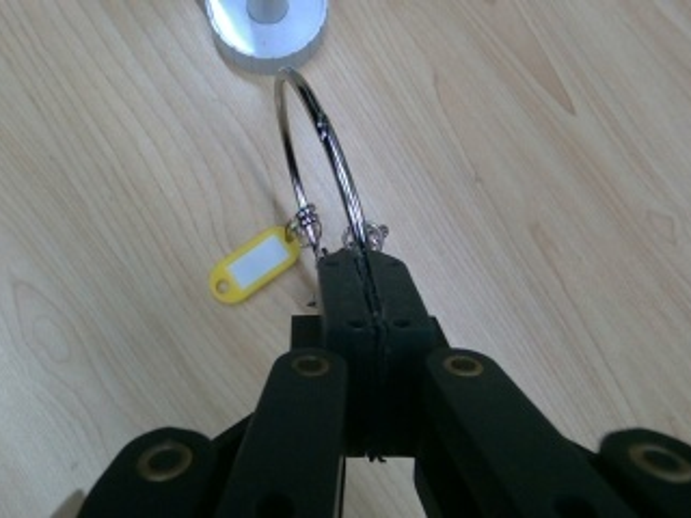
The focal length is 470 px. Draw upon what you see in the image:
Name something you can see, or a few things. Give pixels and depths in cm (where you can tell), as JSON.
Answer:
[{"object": "yellow tag", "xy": [253, 264], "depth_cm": 22.4}, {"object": "silver key ring", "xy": [320, 152]}]

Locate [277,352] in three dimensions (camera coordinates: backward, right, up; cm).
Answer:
(-22.2, -3.3, -4.5)

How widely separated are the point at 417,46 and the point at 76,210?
0.617 feet

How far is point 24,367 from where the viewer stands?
0.208 m

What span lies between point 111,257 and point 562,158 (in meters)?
0.230

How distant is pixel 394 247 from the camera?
233 mm

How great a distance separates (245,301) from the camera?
22.3cm

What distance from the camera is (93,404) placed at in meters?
0.210

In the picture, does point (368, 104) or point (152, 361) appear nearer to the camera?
point (152, 361)

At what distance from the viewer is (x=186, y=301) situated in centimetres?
21.9

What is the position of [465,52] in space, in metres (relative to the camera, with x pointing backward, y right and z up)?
(-0.245, 0.061, 0.106)

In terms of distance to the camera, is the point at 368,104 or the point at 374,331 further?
the point at 368,104

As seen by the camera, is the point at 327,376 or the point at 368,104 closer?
the point at 327,376

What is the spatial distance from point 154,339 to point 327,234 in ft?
0.316

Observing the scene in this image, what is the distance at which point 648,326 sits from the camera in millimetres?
245

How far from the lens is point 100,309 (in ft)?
0.702

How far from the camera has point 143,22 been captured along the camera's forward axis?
22.8 centimetres

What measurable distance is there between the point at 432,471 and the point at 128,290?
18.6 cm
